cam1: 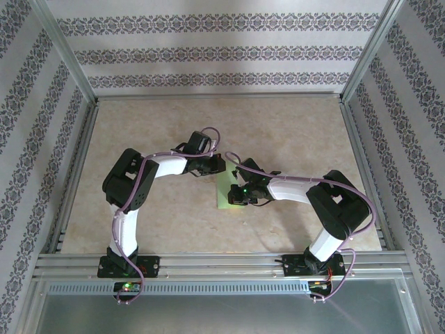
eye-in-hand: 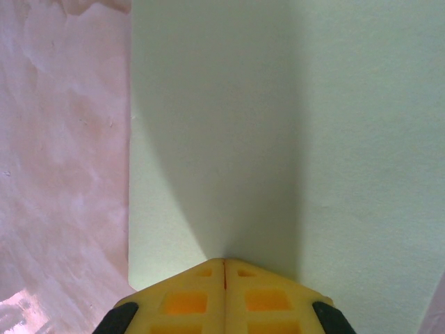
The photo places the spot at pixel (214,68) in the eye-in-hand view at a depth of 3 inches.
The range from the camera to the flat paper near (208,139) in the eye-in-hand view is 3 inches.
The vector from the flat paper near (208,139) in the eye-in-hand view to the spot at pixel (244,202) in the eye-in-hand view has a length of 1 inch.
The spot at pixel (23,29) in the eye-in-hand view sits 5 inches from the camera.
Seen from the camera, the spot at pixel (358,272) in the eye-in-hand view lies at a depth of 3 inches.
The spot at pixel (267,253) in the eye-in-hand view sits 3 inches from the camera.
